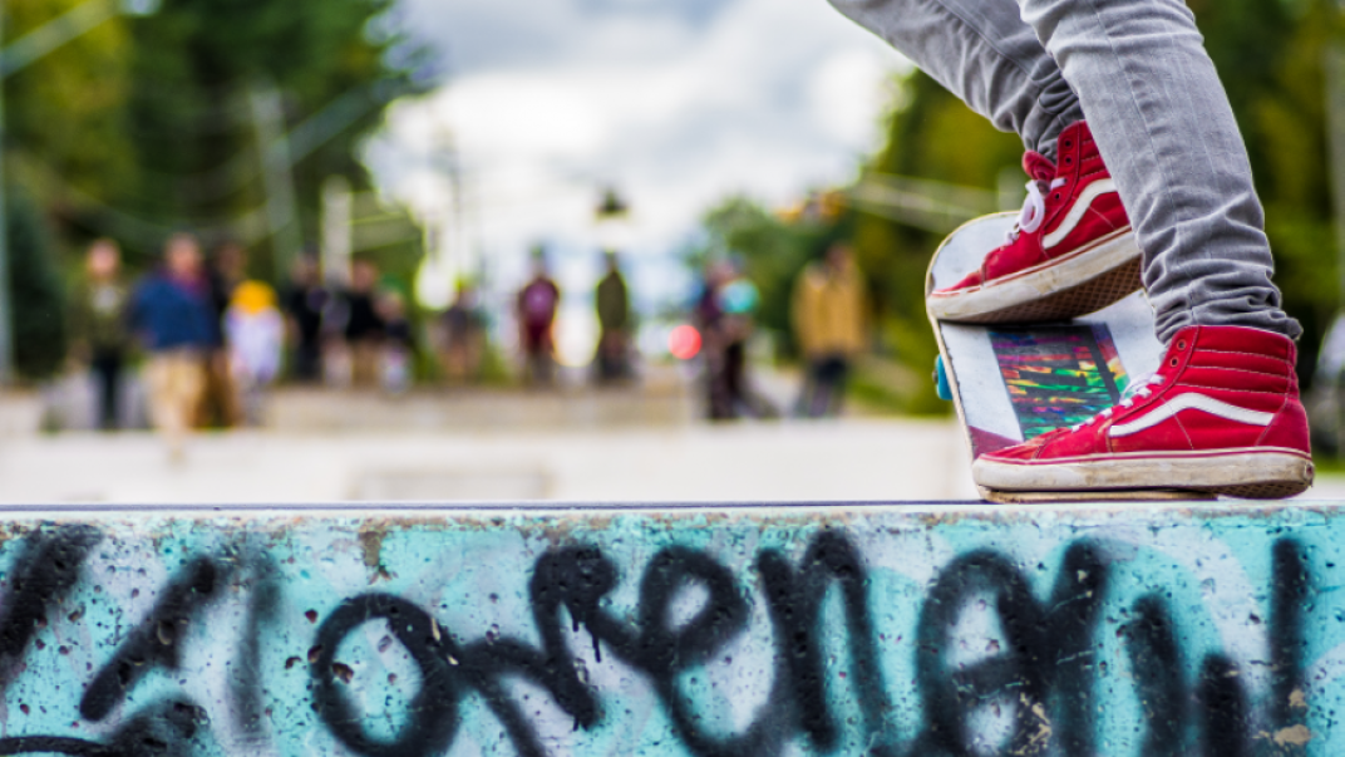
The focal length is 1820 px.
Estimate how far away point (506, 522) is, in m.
1.352
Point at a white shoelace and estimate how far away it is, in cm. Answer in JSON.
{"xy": [1127, 398], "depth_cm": 157.1}
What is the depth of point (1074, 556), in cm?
135.0
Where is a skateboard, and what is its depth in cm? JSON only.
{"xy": [1035, 367], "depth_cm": 176.7}
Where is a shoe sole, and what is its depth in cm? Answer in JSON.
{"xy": [1157, 475], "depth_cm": 151.4}
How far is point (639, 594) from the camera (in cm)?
135.2
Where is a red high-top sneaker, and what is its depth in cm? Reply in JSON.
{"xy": [1181, 428], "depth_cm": 151.1}
